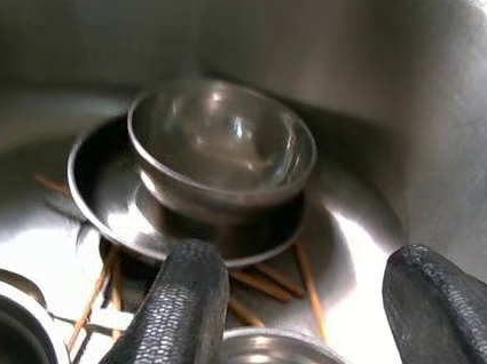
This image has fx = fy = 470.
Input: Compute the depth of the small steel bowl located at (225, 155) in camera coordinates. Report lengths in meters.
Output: 0.401 m.
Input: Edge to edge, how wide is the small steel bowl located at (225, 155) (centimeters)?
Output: 14.2 cm.
